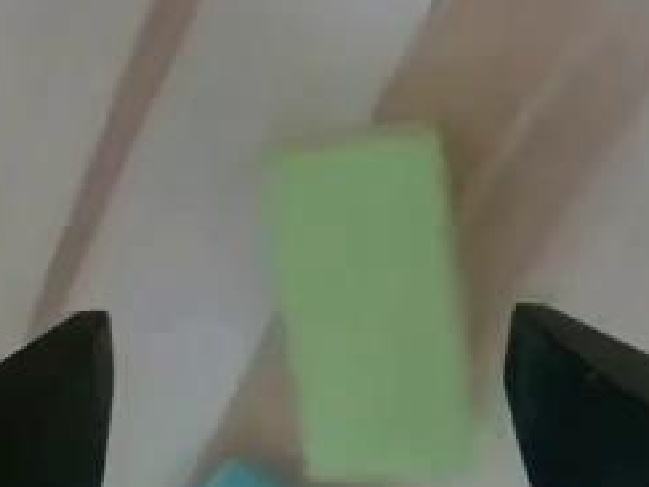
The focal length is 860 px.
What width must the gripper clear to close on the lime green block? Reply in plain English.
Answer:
0.026 m wide.
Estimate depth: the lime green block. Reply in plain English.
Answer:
It's about 0.125 m away.
